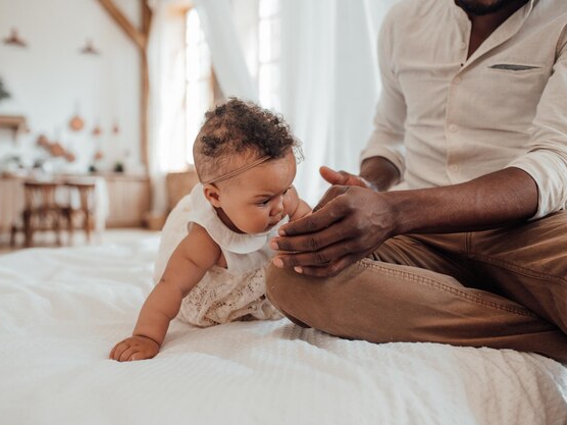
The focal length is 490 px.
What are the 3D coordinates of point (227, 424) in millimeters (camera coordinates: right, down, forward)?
(-65, 247, 565)

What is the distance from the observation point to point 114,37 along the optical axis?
7054 millimetres

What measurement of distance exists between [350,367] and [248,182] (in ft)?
1.25

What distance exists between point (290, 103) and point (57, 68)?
5486 millimetres

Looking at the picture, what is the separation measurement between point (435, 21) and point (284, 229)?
849 mm

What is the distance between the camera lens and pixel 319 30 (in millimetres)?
2168

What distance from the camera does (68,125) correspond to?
671 centimetres

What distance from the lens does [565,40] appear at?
1.04 m

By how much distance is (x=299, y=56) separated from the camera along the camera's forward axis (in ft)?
7.45

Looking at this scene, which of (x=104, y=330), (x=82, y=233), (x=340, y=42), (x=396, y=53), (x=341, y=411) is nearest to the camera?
(x=341, y=411)

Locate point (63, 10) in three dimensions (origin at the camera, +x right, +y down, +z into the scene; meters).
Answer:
(-3.01, -2.77, 6.60)

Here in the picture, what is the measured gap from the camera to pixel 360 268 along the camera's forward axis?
82 centimetres

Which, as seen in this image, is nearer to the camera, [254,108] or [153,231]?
[254,108]

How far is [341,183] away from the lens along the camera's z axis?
1.03 meters

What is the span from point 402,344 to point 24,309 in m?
0.85

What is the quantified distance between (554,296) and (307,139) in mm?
1558

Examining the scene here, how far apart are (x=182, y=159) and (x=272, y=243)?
591 cm

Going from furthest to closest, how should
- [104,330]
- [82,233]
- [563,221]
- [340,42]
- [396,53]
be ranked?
[82,233] > [340,42] > [396,53] > [104,330] > [563,221]

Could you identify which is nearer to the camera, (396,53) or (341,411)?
(341,411)

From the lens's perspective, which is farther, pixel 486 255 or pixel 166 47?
pixel 166 47

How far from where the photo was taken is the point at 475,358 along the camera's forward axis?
0.72m

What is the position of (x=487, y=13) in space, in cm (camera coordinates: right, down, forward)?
(47, -46, 113)

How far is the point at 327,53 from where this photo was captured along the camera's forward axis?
2157mm
